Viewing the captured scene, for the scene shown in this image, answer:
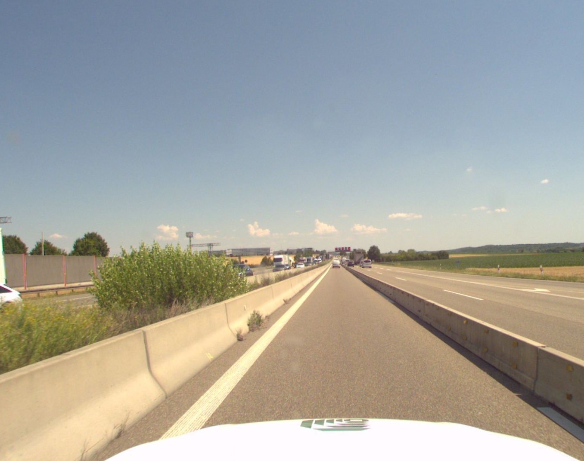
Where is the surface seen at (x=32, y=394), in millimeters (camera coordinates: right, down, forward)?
(-1849, 1175, 3116)

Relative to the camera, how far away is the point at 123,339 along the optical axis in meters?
4.44

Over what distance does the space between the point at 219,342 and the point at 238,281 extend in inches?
137

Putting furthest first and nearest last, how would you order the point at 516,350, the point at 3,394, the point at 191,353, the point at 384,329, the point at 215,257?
the point at 215,257 → the point at 384,329 → the point at 191,353 → the point at 516,350 → the point at 3,394

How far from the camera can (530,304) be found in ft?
45.0

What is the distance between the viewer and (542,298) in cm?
1582

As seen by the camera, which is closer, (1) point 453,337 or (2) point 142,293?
(1) point 453,337

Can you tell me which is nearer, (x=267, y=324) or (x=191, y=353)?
(x=191, y=353)

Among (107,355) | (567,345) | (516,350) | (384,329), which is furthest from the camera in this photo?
(384,329)

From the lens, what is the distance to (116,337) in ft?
14.5

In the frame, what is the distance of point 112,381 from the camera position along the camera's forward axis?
13.4 ft

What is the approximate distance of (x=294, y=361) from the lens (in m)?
6.42

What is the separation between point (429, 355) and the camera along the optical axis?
6404mm

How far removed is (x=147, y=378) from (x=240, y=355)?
2.47 meters

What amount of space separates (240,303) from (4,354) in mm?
6036

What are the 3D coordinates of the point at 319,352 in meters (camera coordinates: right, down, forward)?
(0.50, 2.08, 7.02)

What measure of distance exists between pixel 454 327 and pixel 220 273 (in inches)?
206

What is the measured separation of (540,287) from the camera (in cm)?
2160

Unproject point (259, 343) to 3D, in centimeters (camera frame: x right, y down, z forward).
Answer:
(-60, 218, 807)

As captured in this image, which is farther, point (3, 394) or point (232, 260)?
point (232, 260)

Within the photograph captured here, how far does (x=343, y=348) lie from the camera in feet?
23.6

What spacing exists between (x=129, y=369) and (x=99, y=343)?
0.49 m

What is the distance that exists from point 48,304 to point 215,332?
2.87 m
